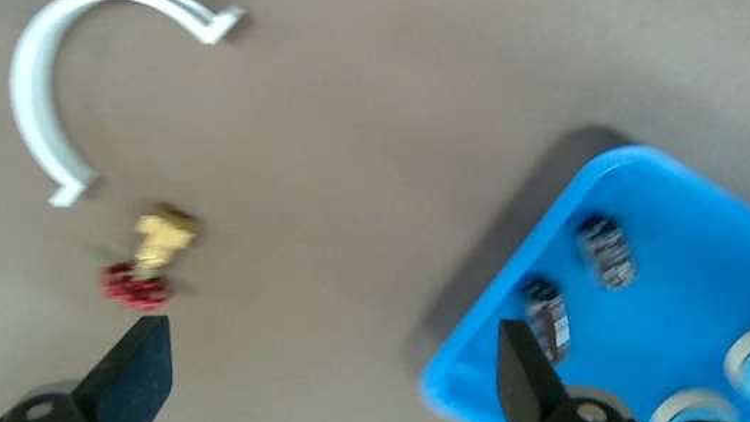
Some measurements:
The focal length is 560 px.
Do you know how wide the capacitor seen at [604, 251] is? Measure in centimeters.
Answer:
3.1 centimeters, roughly.
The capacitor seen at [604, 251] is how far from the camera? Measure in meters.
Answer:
I'd estimate 0.397 meters.
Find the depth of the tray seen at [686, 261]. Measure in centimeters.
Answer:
Estimated at 42.2 centimeters.
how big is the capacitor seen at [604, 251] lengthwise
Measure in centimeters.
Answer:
5.3 centimeters.
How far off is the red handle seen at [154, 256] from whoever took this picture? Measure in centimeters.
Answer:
The red handle seen at [154, 256] sits about 40.9 centimeters away.
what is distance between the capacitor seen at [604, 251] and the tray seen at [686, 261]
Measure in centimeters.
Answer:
It comes to 7.9 centimeters.
